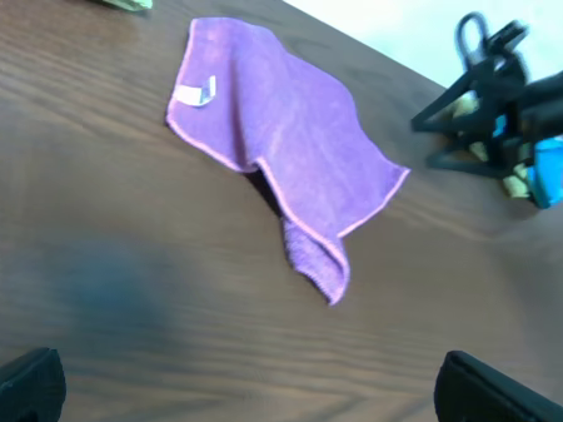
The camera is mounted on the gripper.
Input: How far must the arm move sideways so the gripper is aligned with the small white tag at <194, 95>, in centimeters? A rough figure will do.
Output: left: 5 centimeters
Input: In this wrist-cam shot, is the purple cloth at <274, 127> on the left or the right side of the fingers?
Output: right
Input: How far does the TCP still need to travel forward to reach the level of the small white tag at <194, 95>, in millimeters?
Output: roughly 304 millimeters
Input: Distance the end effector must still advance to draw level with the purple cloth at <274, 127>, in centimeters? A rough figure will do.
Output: roughly 28 centimeters
